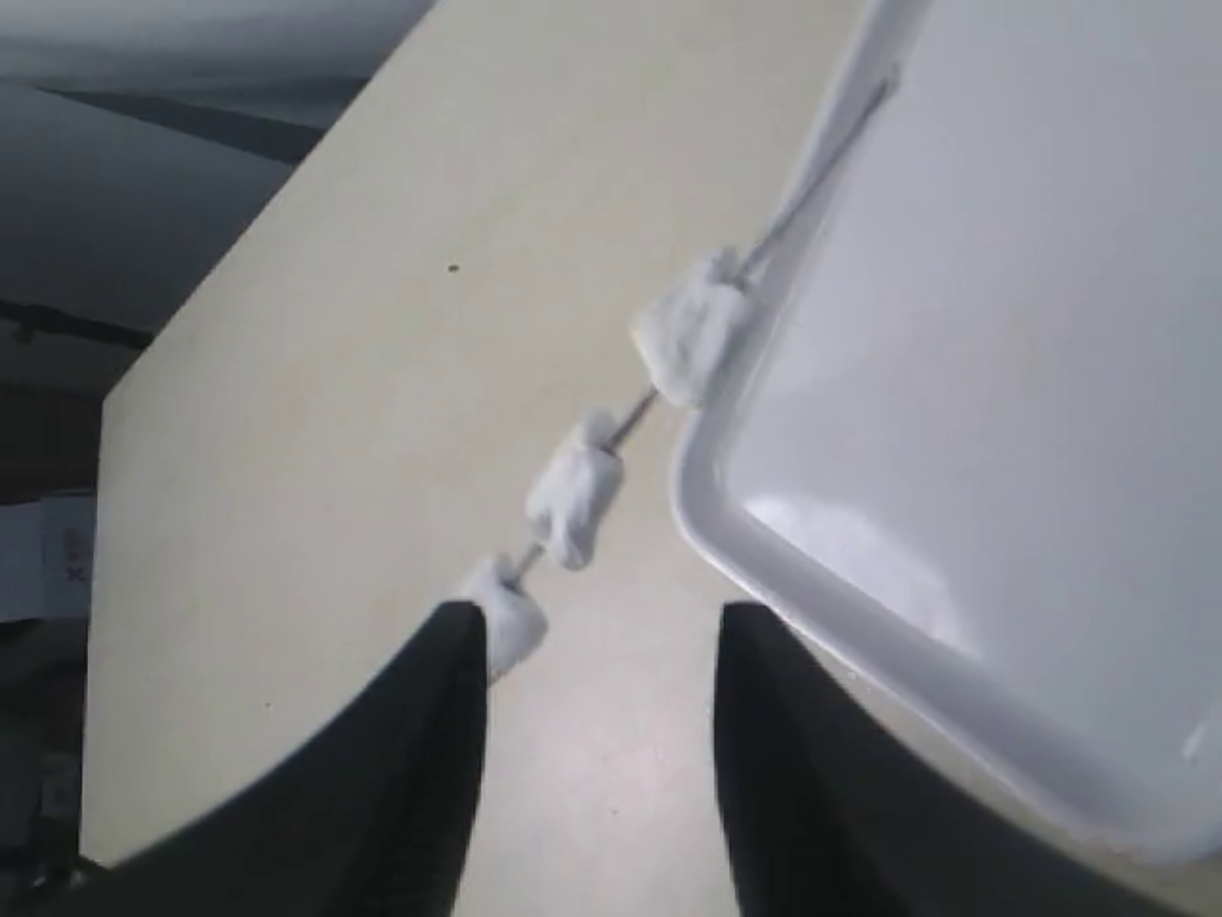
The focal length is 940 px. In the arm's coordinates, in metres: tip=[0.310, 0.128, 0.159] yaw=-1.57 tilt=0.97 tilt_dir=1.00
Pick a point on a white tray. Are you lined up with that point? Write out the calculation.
White tray: at (951, 459)
Spot straight below the gripper: (1139, 610)
Error right in the image ≈ -0.048 m
Error up in the image ≈ 0.038 m
Image right, in the arm's axes = (cos(yaw), sin(yaw)) = (cos(-1.57), sin(-1.57)) = (0.001, -1.000)
Image up, in the arm's axes = (-sin(yaw), cos(yaw)) = (1.000, 0.001)
Move = error right · image right + error up · image up = -0.048 · (0.001, -1.000) + 0.038 · (1.000, 0.001) = (0.038, 0.048) m
Target = tip + move = (0.310, 0.128) + (0.038, 0.048) = (0.348, 0.176) m
Distance to move = √(0.038² + 0.048²) = 0.061 m
Lined up (within 0.02 m)? 0.061 ≥ 0.02, so no
